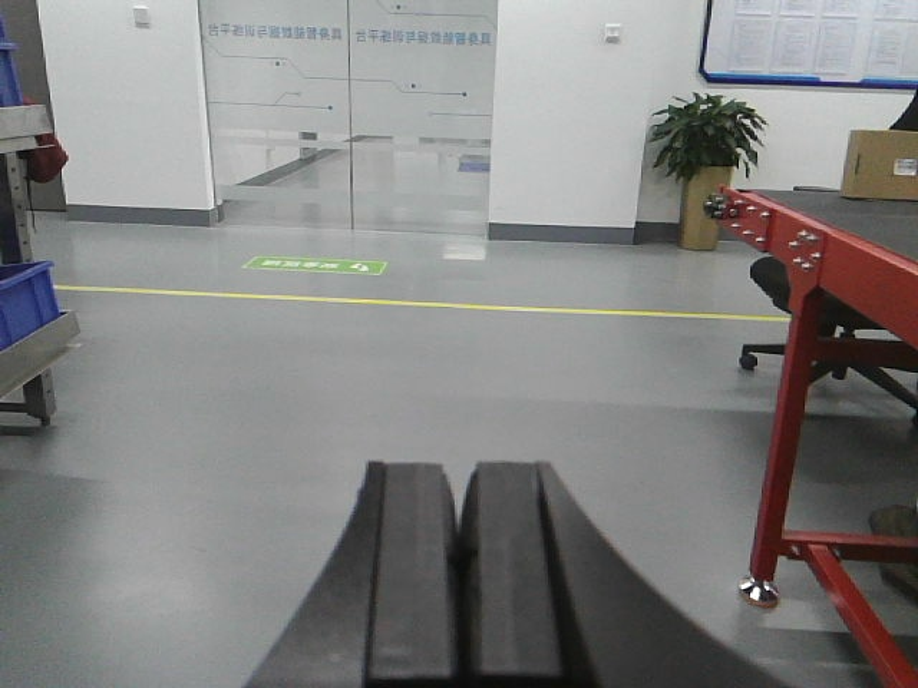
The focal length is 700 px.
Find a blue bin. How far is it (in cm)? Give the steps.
Pixel: (30, 307)
Edge pixels: (30, 264), (30, 333)
Span in pixels = 333 - 264 = 69 px
Physical span ~ 17.2 cm
Depth = focal length * physical span / span in pixels = 700 * 17.2 / 69 = 174.5 cm
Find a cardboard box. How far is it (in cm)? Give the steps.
Pixel: (881, 164)
Edge pixels: (879, 131), (879, 198)
Span in pixels = 198 - 131 = 67 px
Physical span ~ 15.0 cm
Depth = focal length * physical span / span in pixels = 700 * 15.0 / 67 = 156.7 cm
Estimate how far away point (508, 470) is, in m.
0.113
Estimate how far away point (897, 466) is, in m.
1.991
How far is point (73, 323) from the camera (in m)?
1.936
